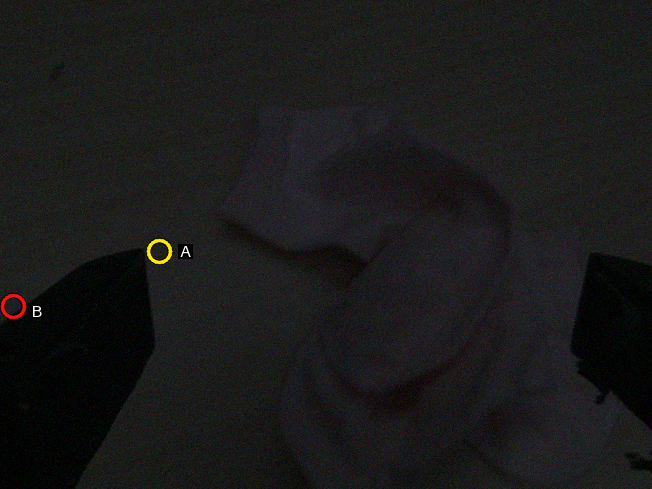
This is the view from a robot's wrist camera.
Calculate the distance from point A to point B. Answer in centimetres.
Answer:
5.8cm
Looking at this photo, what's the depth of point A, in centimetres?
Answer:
18.4cm
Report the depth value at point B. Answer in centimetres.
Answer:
16.9cm
